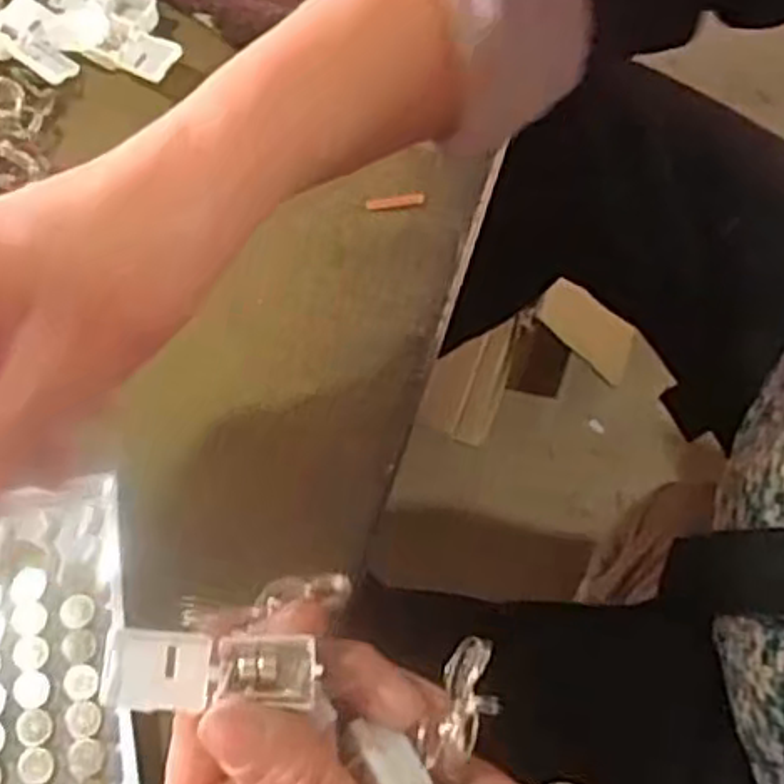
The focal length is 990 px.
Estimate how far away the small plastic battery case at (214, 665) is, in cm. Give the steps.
Endpoints: (109, 669), (319, 677)
Real size ≈ 5.5 cm
Size in the image = √((319 − 109)² + (677 − 669)²) = 210 px
Distance = focal length × real size ÷ size in the image = 990 × 5.5 ÷ 210 = 25.9 cm
